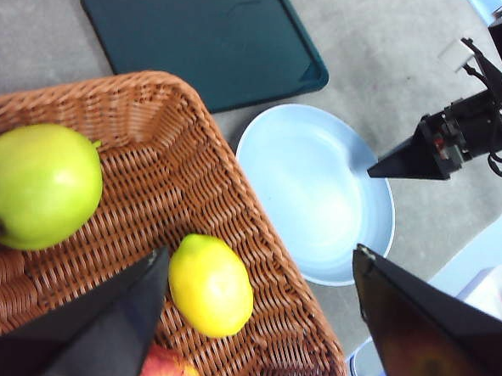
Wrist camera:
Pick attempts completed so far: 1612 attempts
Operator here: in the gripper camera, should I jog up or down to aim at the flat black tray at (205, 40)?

Up, toward the flat black tray at (205, 40).

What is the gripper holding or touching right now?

Nothing that can be seen

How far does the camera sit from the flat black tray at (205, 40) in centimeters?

Roughly 44.0 cm.

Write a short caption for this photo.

Fruit in a wicker basket beside a pale blue plate

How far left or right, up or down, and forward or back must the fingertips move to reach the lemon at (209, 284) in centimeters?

That's 3.6 cm left, 8.7 cm down and 10.6 cm forward.

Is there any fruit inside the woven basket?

Yes, there is

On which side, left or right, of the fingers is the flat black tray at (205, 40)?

Left!

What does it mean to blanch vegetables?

Boil them briefly, then cool them in ice water

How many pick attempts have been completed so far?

So far, 1612 pick attempts have been completed.

